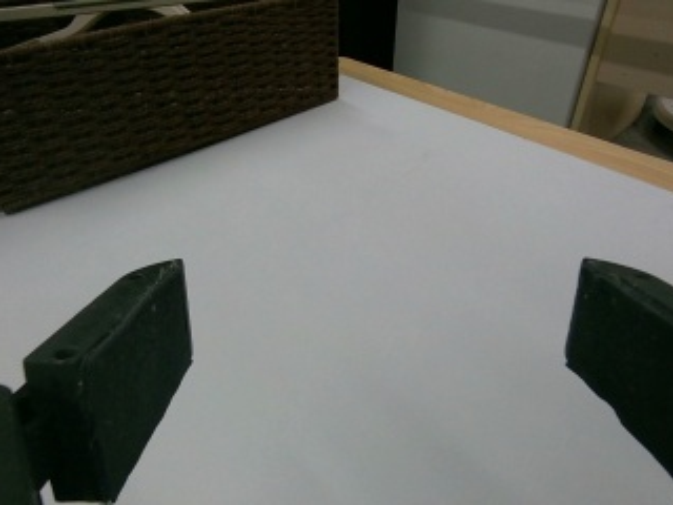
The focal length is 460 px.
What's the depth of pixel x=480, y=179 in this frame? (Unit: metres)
0.401 meters
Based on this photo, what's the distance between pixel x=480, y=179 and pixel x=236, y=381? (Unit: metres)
0.272 meters
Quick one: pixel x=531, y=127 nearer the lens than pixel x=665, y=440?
nope
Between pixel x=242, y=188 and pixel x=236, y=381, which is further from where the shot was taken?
pixel x=242, y=188
